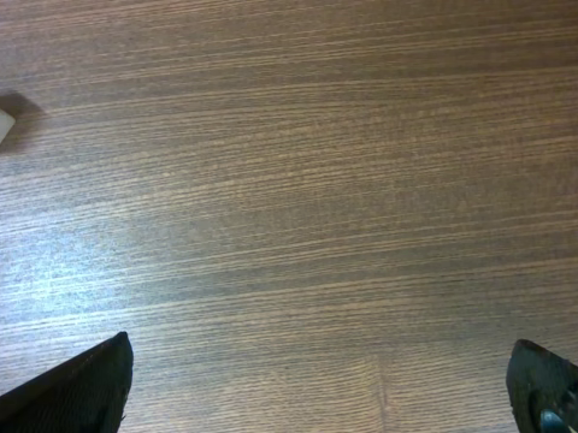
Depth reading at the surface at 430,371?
8.7 inches.

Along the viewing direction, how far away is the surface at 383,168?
9.3 inches.

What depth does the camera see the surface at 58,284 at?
9.9 inches.

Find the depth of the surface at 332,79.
9.7 inches.

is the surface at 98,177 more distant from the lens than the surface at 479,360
Yes.

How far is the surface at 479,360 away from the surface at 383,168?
5.0 inches.

